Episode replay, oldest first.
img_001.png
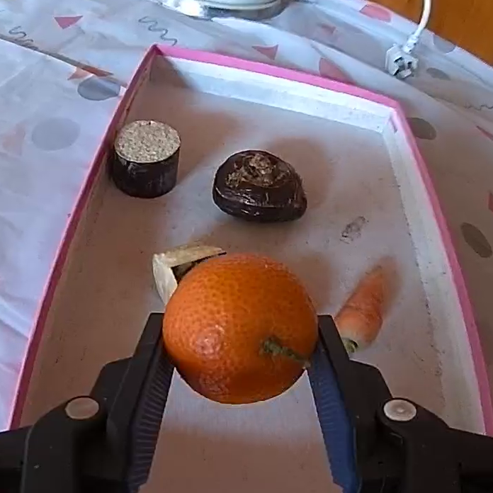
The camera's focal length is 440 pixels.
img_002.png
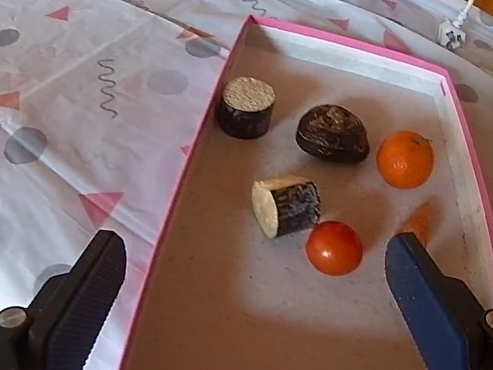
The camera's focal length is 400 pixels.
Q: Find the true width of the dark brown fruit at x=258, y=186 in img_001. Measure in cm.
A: 4.8 centimeters
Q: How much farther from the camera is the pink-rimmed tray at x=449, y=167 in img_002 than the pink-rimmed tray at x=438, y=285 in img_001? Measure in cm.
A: 6.6 centimeters
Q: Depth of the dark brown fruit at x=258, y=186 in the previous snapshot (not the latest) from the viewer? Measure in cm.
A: 21.9 centimeters
